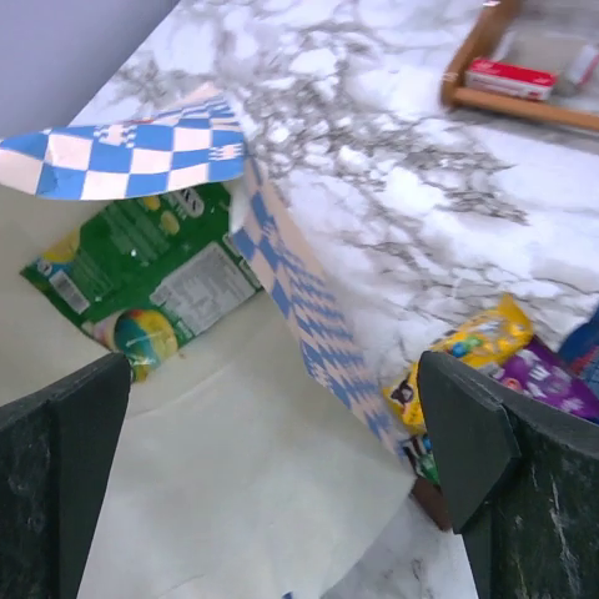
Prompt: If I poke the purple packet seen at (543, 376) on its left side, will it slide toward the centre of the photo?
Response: No

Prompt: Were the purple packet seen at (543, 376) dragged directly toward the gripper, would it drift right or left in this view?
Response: Left

